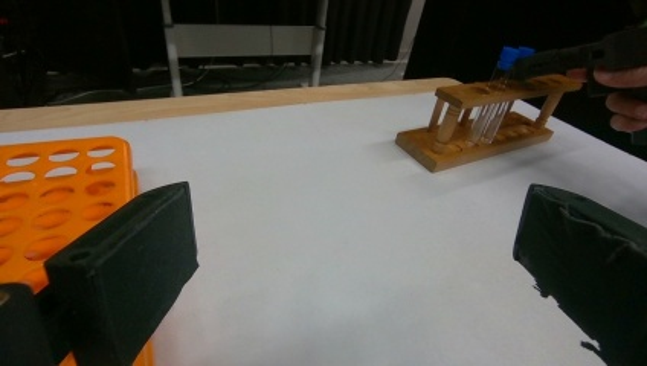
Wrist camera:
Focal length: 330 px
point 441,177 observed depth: 36 cm.
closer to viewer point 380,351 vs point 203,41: Point 380,351.
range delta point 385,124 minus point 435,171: 8 cm.
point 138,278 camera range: 7 cm.
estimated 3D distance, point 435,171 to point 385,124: 11 cm.
